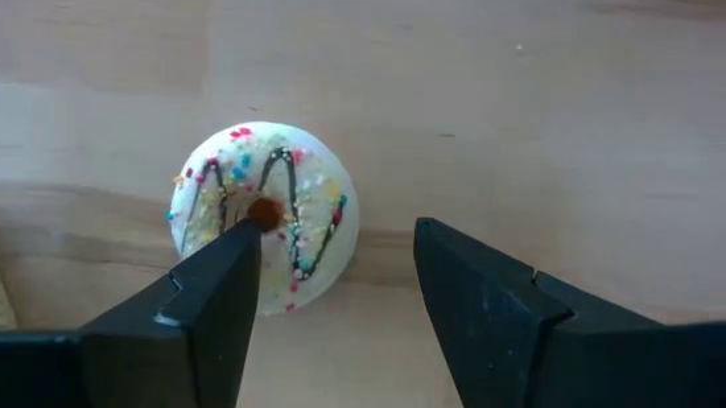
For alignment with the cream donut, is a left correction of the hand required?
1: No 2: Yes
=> 2
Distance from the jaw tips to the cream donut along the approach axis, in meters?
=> 0.007 m
